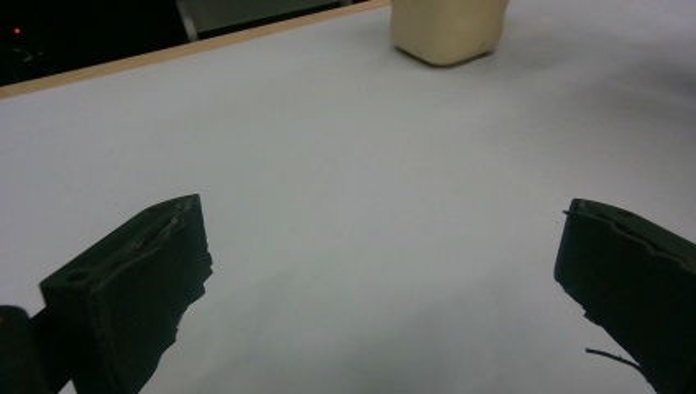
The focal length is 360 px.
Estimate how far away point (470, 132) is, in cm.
24.2
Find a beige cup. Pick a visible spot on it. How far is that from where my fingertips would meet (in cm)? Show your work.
Where the fingertips would meet: at (378, 220), depth: about 11.4 cm
Beige cup: at (447, 30), depth: about 28.7 cm
Forward = object depth - fingertip depth = 28.7 - 11.4 = 17.3 cm
Right of the fingertips: about 7.0 cm
Down from the fingertips: about -14.2 cm
Straight-line distance = sqrt(forward^2 + right^2 + down^2) = sqrt(17.3^2 + 7.0^2 + (-14.2)^2) = 23.5 cm
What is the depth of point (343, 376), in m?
0.13
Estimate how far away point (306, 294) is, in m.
0.16
